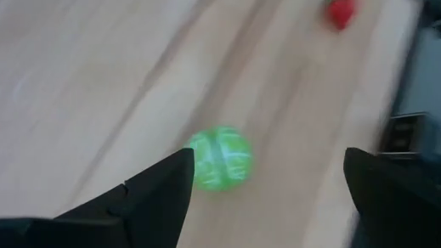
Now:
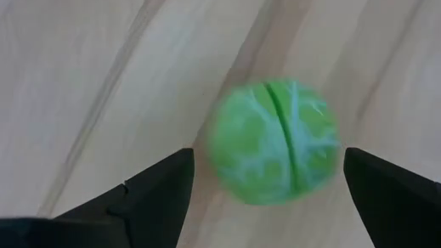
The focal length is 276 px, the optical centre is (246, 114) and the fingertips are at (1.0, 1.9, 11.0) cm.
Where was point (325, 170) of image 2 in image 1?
[239, 167]
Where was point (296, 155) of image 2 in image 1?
[222, 159]
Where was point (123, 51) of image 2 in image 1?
[127, 111]
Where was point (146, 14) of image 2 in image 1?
[143, 90]
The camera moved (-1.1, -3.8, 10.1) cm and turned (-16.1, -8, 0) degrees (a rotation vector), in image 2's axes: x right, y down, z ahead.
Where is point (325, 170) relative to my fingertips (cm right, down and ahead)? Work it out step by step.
In image 1: (239, 167)
Lens distortion: small
Corrected for the turn = (239, 167) rotated by (16.1, 8, 0) degrees = (278, 89)
Disparity in y = 89 - 170 = -81 px
Pixels from centre = 89 - 114 = -25 px
Depth = (focal length * move down - pixels from centre * move ahead) / disparity = (276 * (-3.8) - (-25) * 10.1) / (-81) = (-1048.8 - (-252.5)) / (-81) = -796.3 / (-81) = 9.8 cm
Right of the camera = (x - centre x) * depth / focal length = (325 - 246) * 9.8 / 276 = 2.8 cm
Down from the camera = (y - centre y) * depth / focal length = (170 - 114) * 9.8 / 276 = 2.0 cm
Offset = (right, down, depth) - fingertips = (2.8, 2.0, 9.8) - (1.0, 1.9, 11.0) = (1.8, 0.1, -1.2) cm
Between the fingers? yes
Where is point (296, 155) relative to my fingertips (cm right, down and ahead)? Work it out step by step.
In image 1: (222, 159)
Lens distortion: small
Corrected for the turn = (222, 159) rotated by (16.1, 8, 0) degrees = (261, 81)
Disparity in y = 81 - 155 = -74 px
Pixels from centre = 81 - 114 = -33 px
Depth = (focal length * move down - pixels from centre * move ahead) / disparity = (276 * (-3.8) - (-33) * 10.1) / (-74) = (-1048.8 - (-333.3)) / (-74) = -715.5 / (-74) = 9.7 cm
Right of the camera = (x - centre x) * depth / focal length = (296 - 246) * 9.7 / 276 = 1.8 cm
Down from the camera = (y - centre y) * depth / focal length = (155 - 114) * 9.7 / 276 = 1.4 cm
Offset = (right, down, depth) - fingertips = (1.8, 1.4, 9.7) - (1.0, 1.9, 11.0) = (0.8, -0.5, -1.3) cm
Between the fingers? yes
